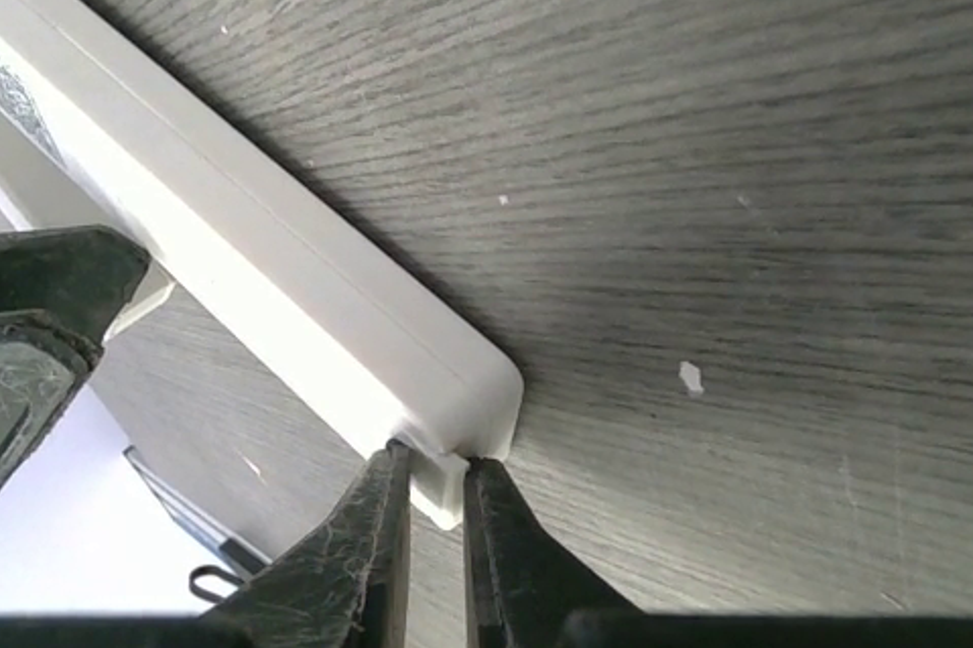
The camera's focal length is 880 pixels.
How far forward until the jaws are level with the QR code at (5, 88)?
Answer: 3.2in
Sideways, where's the QR code at (5, 88) compared to the fingertips?
Answer: Left by 3.6in
